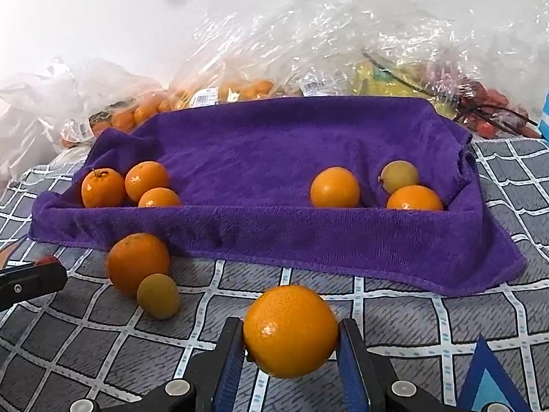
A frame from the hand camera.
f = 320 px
The real-world width of the orange is close to 32 mm.
By my estimate, the orange is 100 mm from the camera.
